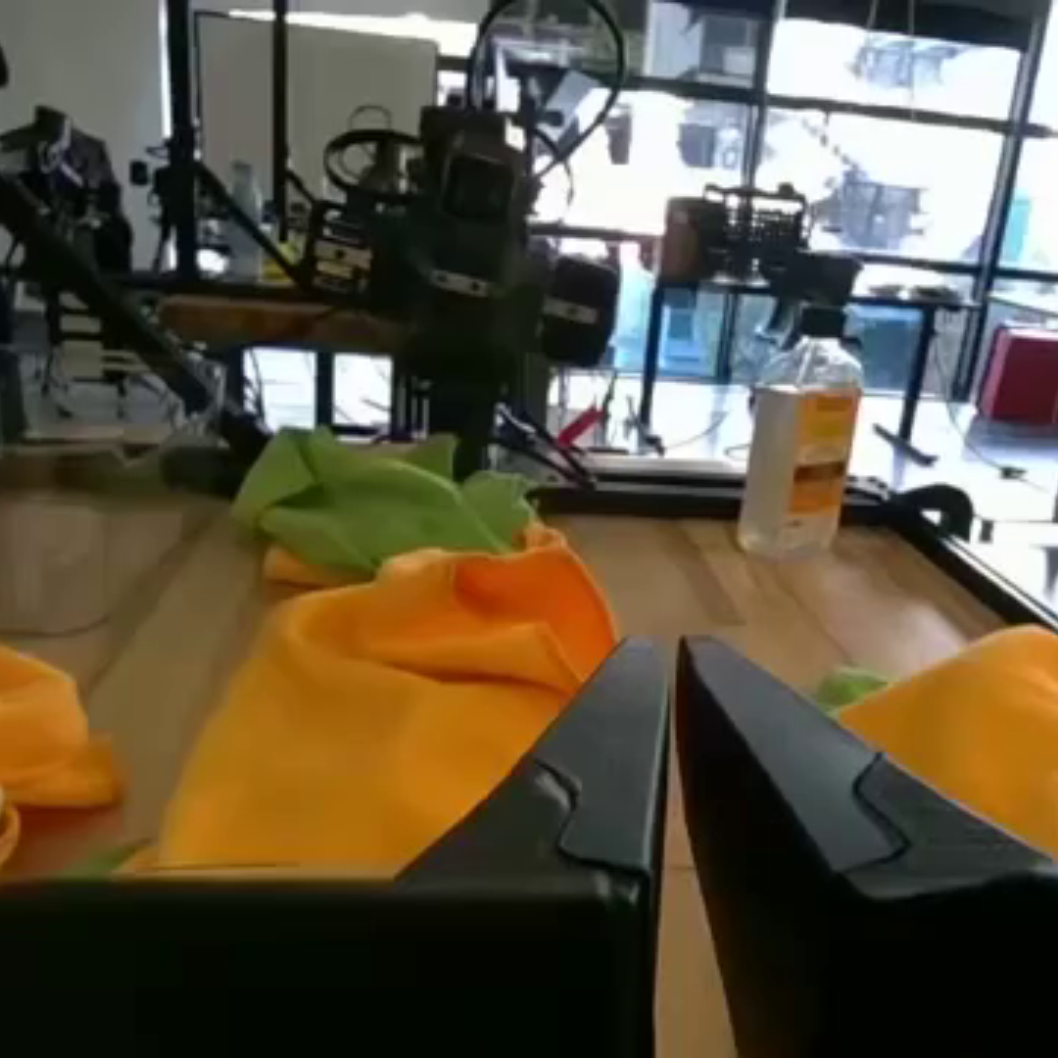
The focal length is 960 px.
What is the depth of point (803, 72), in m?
4.232
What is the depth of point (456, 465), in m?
0.767
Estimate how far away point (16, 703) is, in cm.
37.8
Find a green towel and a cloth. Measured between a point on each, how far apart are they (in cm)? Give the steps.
Green towel: pixel (354, 504), depth ≈ 63.1 cm
Cloth: pixel (407, 680), depth ≈ 36.3 cm
Difference in the image plane ≈ 11.4 cm
Depth difference = 63.1 − 36.3 = 26.8 cm
Distance = √(difference in the image plane² + depth difference²) = √(11.4² + 26.8²) = 29.1 cm
